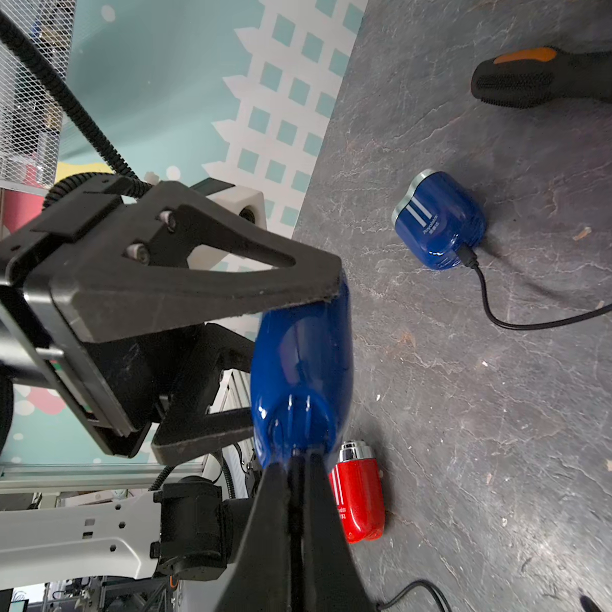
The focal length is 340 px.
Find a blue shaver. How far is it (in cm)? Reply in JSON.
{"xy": [301, 370], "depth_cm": 10.4}
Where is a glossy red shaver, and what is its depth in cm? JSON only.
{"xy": [357, 496], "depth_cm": 27.8}
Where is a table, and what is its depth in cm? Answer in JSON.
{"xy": [603, 424], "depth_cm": 17.0}
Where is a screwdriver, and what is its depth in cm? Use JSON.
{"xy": [561, 73], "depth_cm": 19.4}
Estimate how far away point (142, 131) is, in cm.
50.7
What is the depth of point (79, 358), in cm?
11.0
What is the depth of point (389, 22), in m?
0.411
